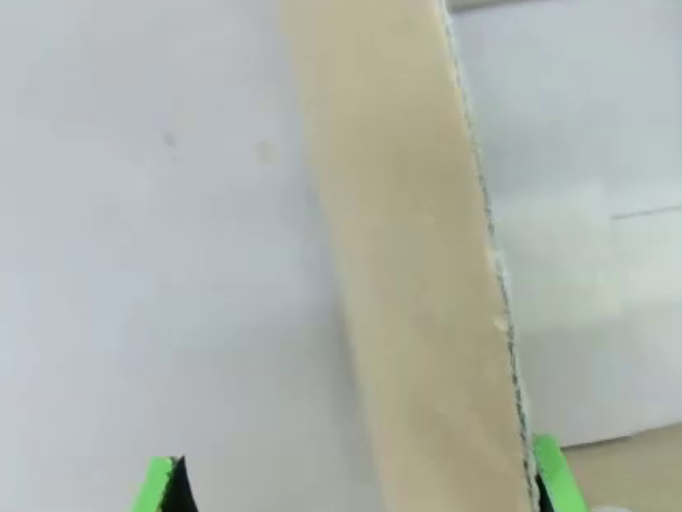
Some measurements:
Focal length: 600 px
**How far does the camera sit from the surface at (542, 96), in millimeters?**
301 mm.

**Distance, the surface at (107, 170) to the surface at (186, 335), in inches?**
4.5 in.

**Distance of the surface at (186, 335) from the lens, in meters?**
0.353 m.

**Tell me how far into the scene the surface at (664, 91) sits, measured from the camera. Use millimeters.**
289 mm.

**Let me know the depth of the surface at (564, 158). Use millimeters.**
302 mm.

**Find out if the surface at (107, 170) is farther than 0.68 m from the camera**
No.

